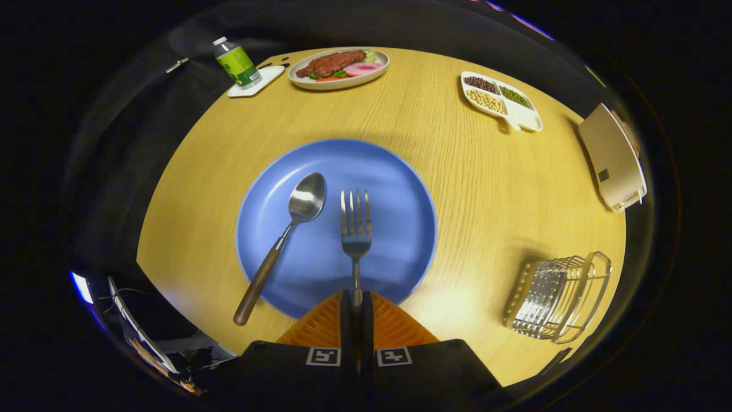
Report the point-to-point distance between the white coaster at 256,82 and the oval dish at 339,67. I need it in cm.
22.1
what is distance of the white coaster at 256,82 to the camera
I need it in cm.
35.1
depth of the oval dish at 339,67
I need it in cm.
30.4
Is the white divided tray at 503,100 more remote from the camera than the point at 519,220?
yes
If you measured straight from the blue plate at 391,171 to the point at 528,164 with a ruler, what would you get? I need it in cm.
20.5
